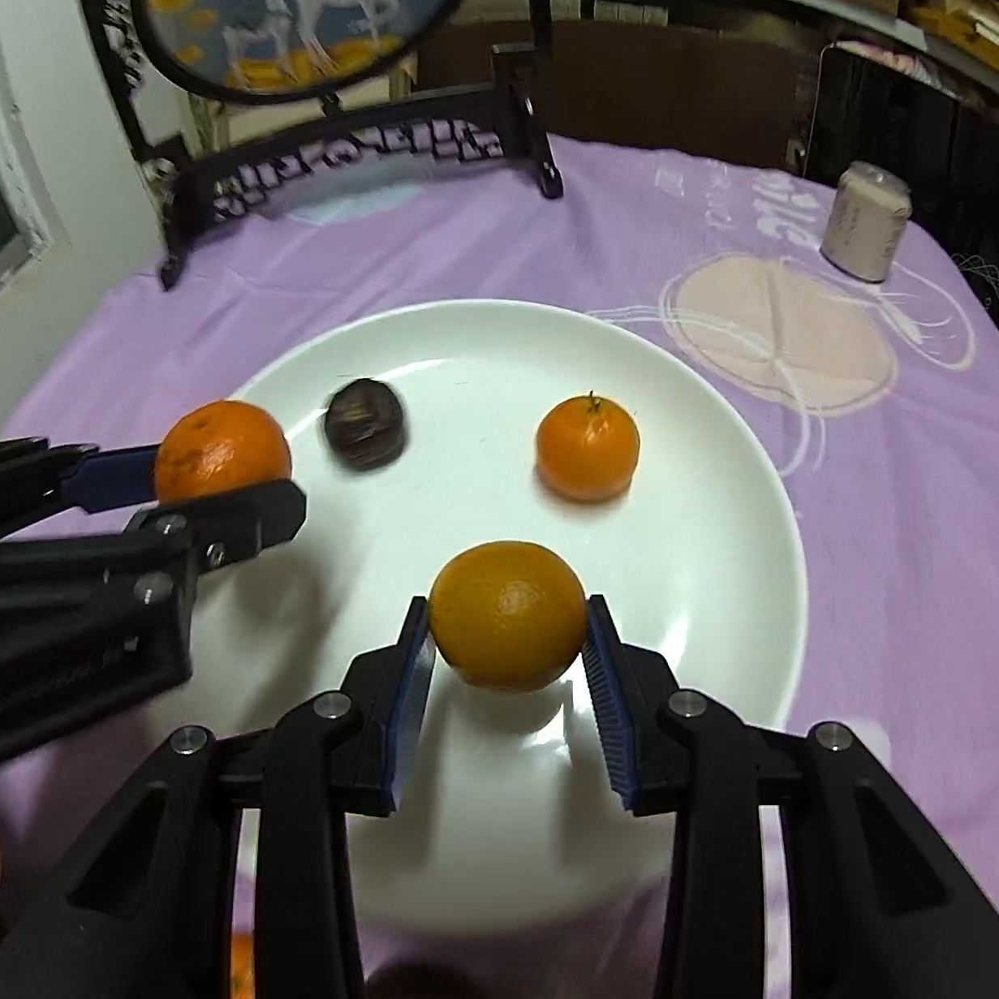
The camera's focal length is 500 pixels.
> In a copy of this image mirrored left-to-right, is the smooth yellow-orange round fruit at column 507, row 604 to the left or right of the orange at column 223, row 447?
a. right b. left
b.
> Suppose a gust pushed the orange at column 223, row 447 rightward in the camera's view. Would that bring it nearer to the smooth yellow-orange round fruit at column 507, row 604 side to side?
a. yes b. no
a.
